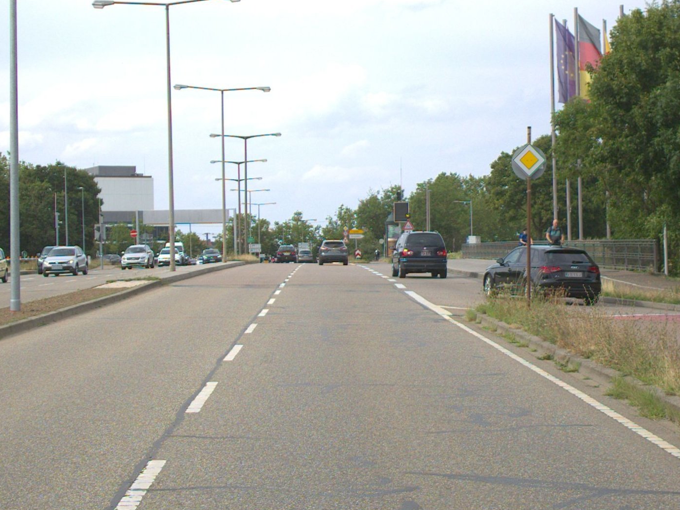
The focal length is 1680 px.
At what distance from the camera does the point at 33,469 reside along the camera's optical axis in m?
11.0

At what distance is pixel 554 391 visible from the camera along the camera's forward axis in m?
16.6

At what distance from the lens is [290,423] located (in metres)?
13.6

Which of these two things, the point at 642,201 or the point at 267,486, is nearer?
the point at 267,486

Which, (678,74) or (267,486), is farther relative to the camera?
(678,74)

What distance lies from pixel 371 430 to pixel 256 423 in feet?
3.37

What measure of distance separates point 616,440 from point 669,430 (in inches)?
33.4

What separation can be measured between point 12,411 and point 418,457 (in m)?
4.42

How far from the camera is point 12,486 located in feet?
33.7

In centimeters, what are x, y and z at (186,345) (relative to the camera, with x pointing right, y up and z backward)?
(-210, -123, -2288)

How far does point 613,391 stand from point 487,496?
6762mm

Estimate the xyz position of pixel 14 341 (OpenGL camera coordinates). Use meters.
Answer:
(-4.58, -1.20, -23.64)

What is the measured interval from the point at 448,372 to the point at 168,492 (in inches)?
346

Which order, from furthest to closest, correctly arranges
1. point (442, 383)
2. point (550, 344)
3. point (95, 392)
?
point (550, 344) → point (442, 383) → point (95, 392)

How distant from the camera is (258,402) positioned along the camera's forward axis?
15.2 m

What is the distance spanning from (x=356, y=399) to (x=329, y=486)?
16.8 ft

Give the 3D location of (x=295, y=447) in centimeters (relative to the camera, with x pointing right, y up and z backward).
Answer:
(-32, -139, -1216)

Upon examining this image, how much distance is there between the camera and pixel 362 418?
14.1m

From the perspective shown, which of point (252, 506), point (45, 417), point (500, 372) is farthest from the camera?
point (500, 372)

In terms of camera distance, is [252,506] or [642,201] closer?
[252,506]

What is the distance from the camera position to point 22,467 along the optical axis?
36.6 feet

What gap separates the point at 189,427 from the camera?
1331cm

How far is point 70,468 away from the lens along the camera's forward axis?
433 inches
